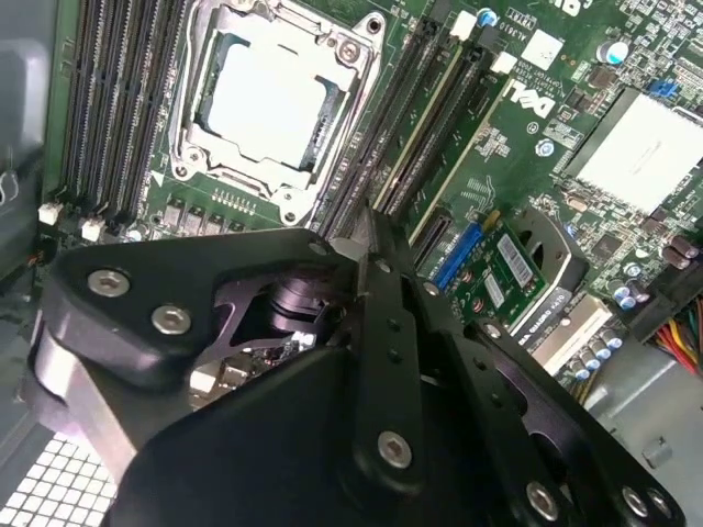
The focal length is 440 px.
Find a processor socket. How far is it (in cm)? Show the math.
Location: (277, 82)
Opposite edges: (178, 92), (354, 122)
Size in pixels = √((354 − 178)² + (122 − 92)²) = 179 px
True size ≈ 7.7 cm
Depth = focal length × true size / size in pixels = 440 × 7.7 / 179 = 18.9 cm
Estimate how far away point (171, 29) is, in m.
0.174
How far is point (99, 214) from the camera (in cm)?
20.9
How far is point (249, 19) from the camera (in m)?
0.168
